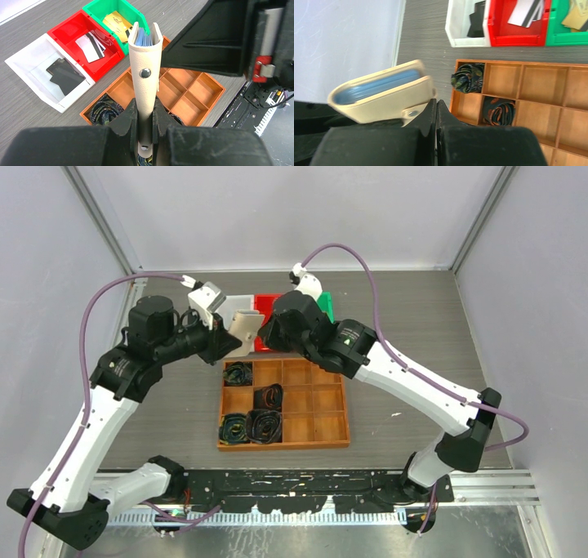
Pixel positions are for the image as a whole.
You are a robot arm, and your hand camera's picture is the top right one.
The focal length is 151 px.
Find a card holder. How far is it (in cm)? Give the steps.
Location: (384, 93)
Endpoints: (342, 113), (433, 84)
Size in the image = sqrt((433 - 342)**2 + (113 - 84)**2) = 96 px
Real size ~ 7.5 cm
Distance = focal length * real size / size in the image = 151 * 7.5 / 96 = 11.8 cm
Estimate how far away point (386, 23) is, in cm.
69.1
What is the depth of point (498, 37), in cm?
37.1
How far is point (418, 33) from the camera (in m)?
0.59
